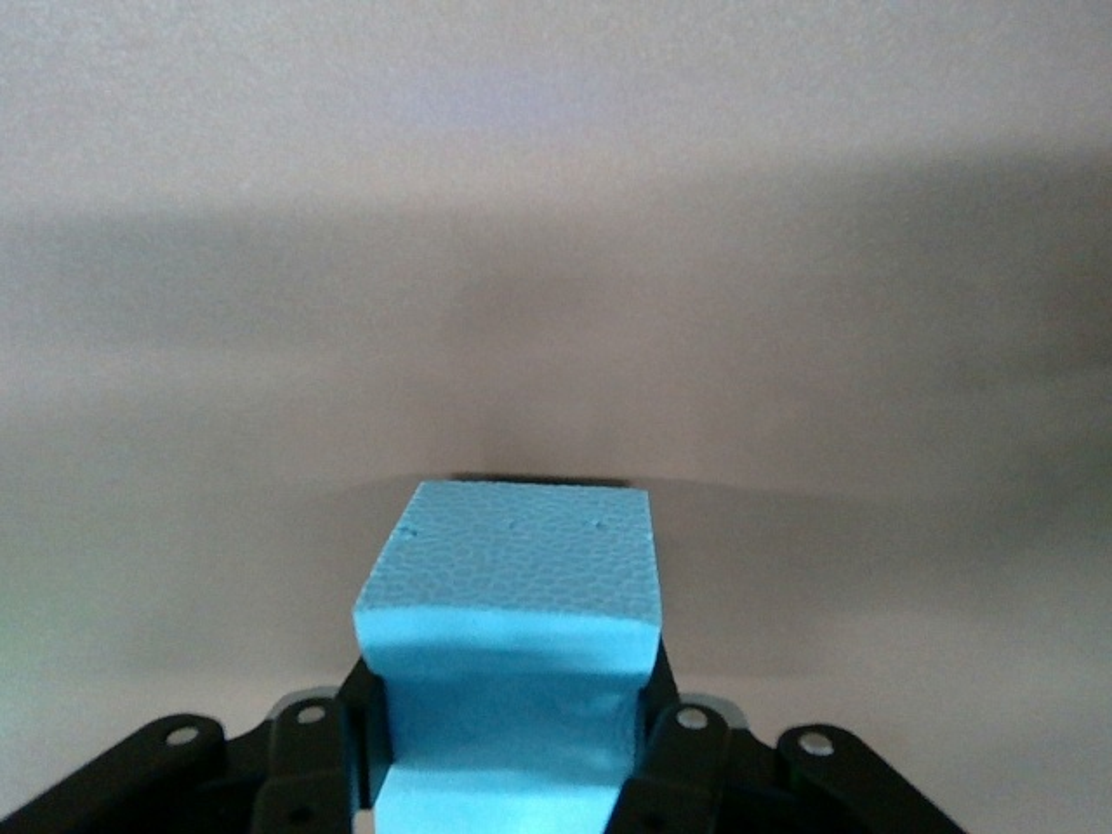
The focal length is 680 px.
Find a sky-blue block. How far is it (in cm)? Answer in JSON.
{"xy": [508, 607], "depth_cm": 12.4}
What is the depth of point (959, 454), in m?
0.17
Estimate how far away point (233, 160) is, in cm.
14.9
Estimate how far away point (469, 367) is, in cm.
16.8
